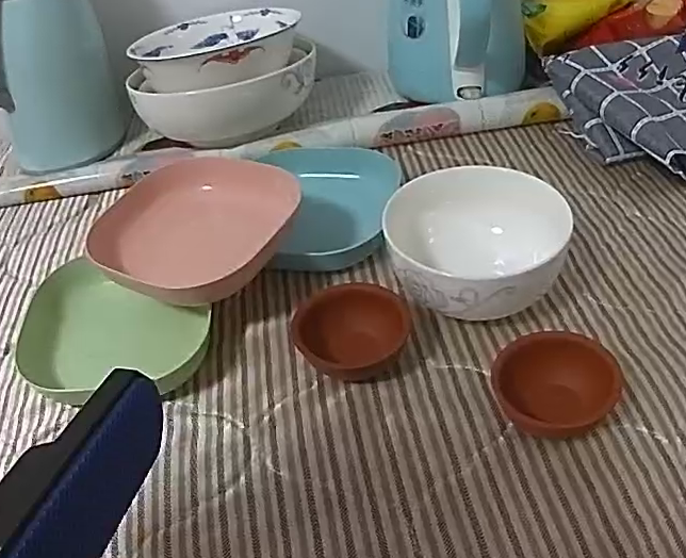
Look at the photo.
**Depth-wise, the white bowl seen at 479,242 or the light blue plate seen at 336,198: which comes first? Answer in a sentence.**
When the white bowl seen at 479,242 and the light blue plate seen at 336,198 are compared by distance to the camera, the closer is the white bowl.

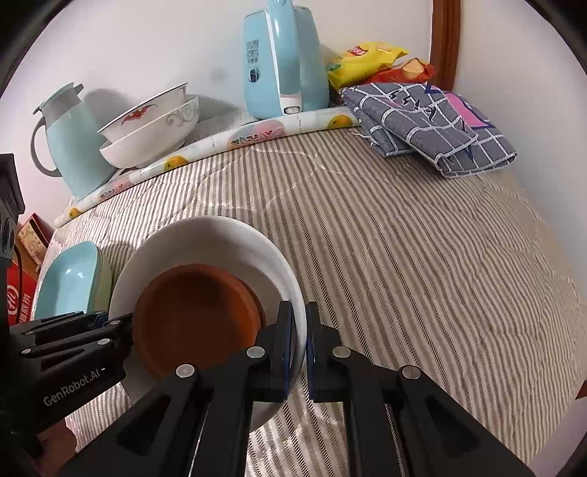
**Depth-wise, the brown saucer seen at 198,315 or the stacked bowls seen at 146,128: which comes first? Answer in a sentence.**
When the brown saucer seen at 198,315 and the stacked bowls seen at 146,128 are compared by distance to the camera, the closer is the brown saucer.

